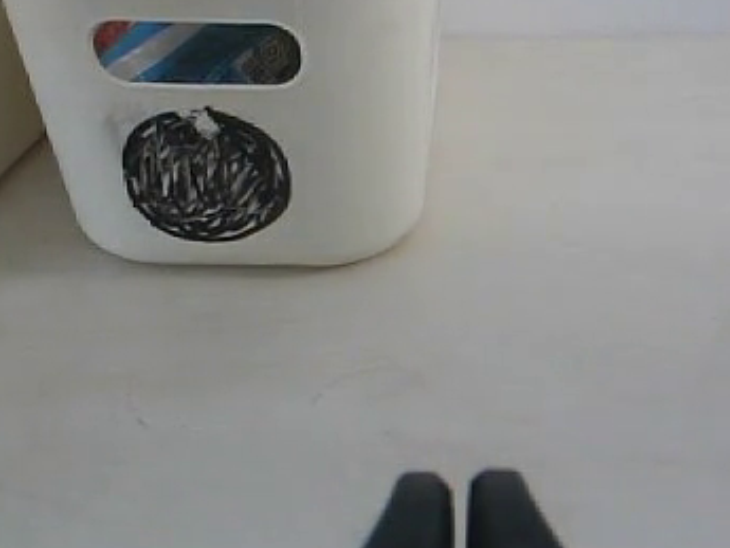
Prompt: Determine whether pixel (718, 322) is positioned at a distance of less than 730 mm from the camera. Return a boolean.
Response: true

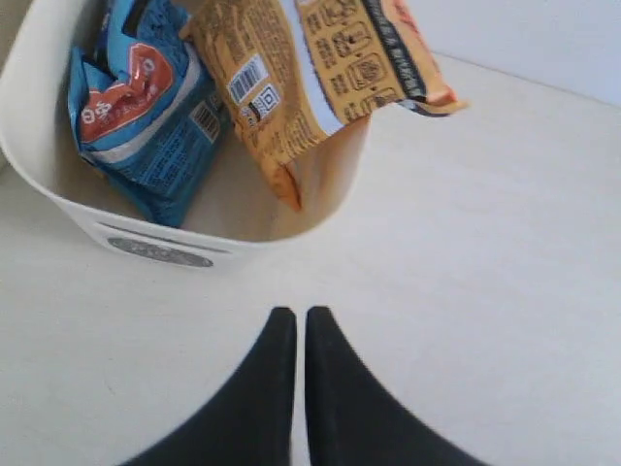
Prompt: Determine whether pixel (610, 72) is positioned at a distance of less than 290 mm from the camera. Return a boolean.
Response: false

